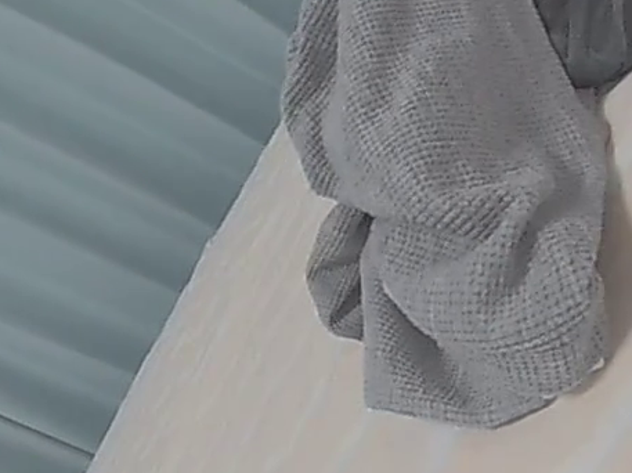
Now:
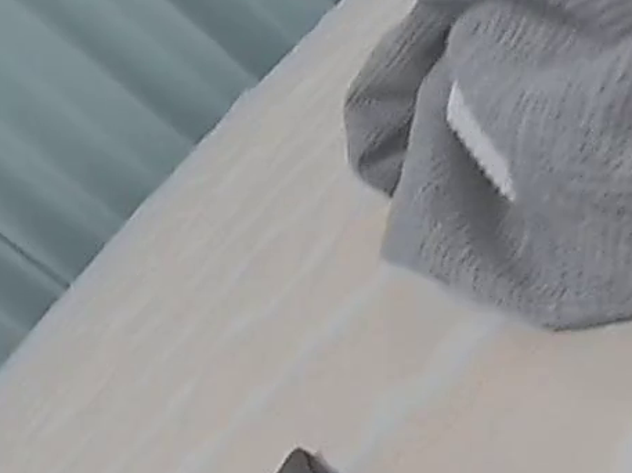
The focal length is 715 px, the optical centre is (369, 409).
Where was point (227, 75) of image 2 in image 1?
[183, 225]
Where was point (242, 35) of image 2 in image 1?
[185, 187]
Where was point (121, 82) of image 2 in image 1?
[91, 256]
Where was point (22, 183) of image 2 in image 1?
[24, 369]
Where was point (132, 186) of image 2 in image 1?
[129, 342]
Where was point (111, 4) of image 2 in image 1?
[64, 190]
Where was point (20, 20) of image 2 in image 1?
out of view
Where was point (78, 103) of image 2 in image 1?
[57, 285]
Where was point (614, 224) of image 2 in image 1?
[504, 361]
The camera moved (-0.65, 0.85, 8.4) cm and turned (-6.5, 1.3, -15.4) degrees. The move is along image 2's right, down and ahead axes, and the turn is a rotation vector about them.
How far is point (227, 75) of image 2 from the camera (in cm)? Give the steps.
In image 1: (183, 225)
Lens distortion: too large to triangulate
Estimated depth ≈ 122.9 cm
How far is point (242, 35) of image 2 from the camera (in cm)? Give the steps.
In image 1: (185, 187)
Lens distortion: too large to triangulate
Estimated depth ≈ 119.2 cm
